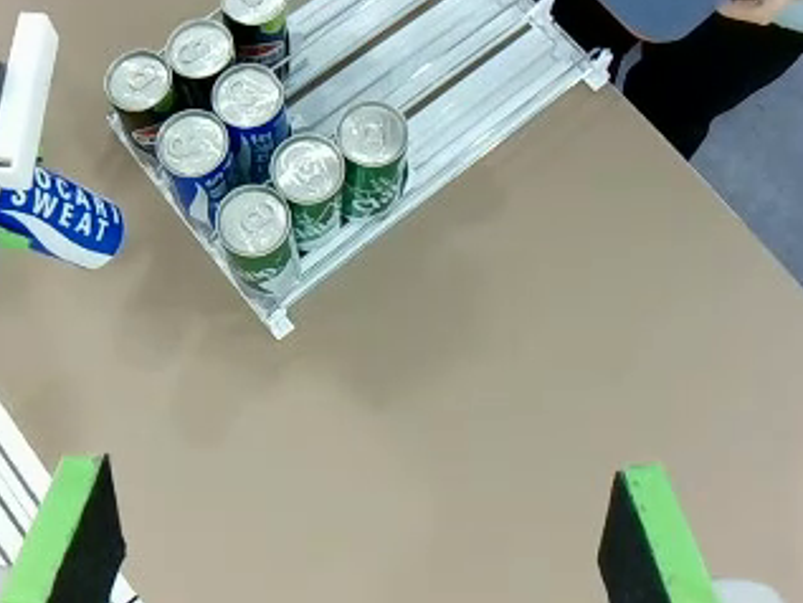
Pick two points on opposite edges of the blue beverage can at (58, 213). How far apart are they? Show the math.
True span: about 4.8 cm
Edges: (45, 253), (69, 181)
Apparent span = sqrt((69 - 45)^2 + (253 - 181)^2) = 76 px
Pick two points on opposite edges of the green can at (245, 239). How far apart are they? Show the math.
True span: about 5.0 cm
Edges: (219, 239), (292, 239)
Apparent span = 292 - 219 = 73 px
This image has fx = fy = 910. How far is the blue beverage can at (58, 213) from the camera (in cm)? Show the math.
Depth = focal length * true span / apparent span = 910 * 4.8 / 76 = 57.5 cm
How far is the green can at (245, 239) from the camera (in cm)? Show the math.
Depth = focal length * true span / apparent span = 910 * 5.0 / 73 = 62.3 cm
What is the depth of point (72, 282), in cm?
75.0
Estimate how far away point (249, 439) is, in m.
0.710
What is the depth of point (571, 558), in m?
0.676
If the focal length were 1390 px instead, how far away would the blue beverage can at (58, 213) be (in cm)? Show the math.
Depth = focal length * true span / apparent span = 1390 * 4.8 / 76 = 87.8 cm
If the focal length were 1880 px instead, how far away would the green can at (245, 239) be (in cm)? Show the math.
Depth = focal length * true span / apparent span = 1880 * 5.0 / 73 = 128.8 cm
